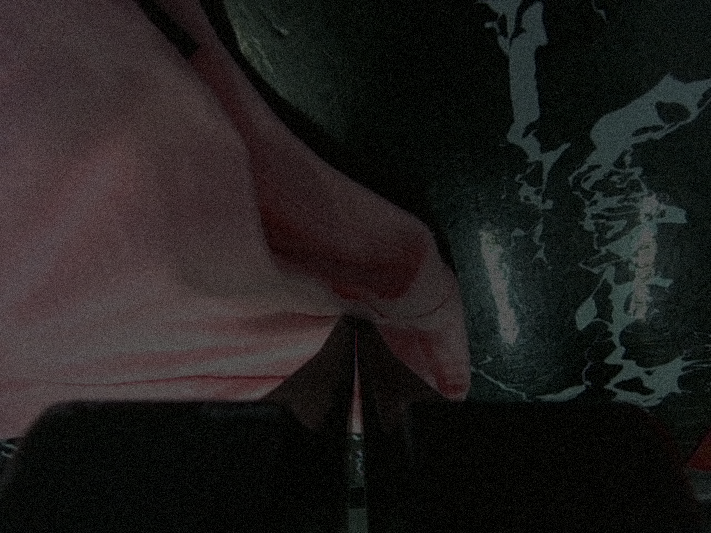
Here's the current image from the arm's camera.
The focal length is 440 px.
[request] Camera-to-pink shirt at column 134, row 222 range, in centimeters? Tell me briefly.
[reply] 11.2 cm.
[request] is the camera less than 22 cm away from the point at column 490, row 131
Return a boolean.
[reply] true
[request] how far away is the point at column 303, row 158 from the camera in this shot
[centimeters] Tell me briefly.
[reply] About 10.4 cm from the camera.
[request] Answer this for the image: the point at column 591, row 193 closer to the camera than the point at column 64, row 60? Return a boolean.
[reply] false
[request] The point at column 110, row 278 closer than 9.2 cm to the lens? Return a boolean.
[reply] false
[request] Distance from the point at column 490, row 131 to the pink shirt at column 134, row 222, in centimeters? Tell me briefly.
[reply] 9.1 cm or so.
